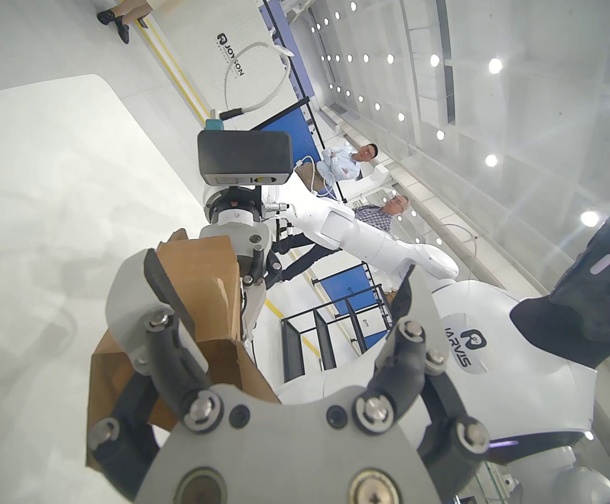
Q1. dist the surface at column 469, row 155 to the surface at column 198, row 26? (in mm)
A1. 4255 millimetres.

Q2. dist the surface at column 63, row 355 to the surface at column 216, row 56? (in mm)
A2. 2921 millimetres.

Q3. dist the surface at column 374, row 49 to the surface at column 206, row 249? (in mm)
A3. 6238 millimetres.

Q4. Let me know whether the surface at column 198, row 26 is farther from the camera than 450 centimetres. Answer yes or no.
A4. No.

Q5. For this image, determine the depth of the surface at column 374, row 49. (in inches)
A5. 174.6 inches.

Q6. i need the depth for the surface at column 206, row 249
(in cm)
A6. 20.0 centimetres.

